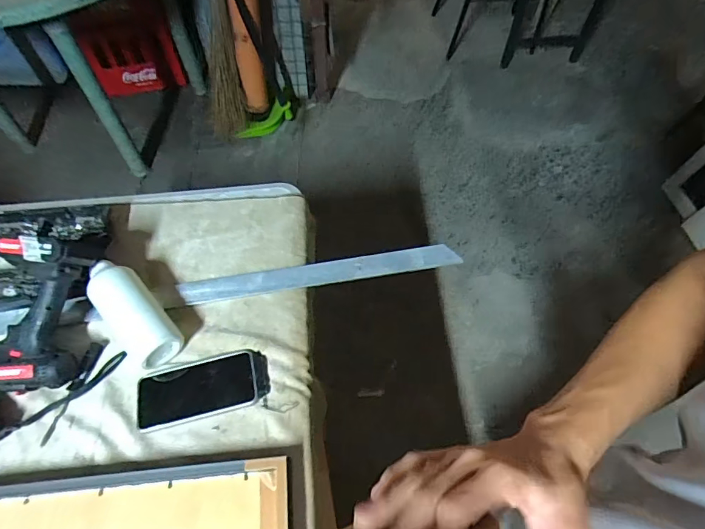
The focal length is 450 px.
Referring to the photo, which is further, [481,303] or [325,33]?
[325,33]

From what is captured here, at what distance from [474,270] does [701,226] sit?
2.529 feet

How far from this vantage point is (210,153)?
1834 millimetres

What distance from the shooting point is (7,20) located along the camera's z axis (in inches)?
50.43

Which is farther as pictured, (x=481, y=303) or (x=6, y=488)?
(x=481, y=303)

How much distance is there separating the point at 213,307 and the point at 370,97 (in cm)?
154.2

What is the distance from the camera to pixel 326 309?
1346 millimetres

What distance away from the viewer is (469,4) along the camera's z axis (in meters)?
1.77

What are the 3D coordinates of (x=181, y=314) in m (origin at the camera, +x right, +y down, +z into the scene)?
(-0.248, 0.072, 0.644)

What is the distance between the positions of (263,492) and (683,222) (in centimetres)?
161.3

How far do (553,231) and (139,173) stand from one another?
1578 mm

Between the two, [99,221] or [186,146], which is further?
[186,146]

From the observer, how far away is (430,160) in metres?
1.75

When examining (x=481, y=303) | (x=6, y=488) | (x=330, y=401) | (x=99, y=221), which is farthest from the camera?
(x=481, y=303)

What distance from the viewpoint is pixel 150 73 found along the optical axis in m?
2.02

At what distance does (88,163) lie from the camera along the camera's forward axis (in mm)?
1765

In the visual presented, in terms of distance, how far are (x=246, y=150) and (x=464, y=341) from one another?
1.18 metres

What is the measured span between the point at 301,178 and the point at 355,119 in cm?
38.8

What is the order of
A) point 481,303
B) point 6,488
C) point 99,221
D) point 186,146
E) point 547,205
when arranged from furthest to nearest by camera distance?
point 186,146
point 547,205
point 481,303
point 99,221
point 6,488

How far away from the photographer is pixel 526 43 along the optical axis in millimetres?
2009

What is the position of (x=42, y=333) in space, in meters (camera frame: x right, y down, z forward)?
(-0.413, 0.093, 0.594)

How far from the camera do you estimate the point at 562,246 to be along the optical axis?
5.055ft

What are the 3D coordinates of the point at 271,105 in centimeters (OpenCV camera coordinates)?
(-33.4, -65.5, 183.7)
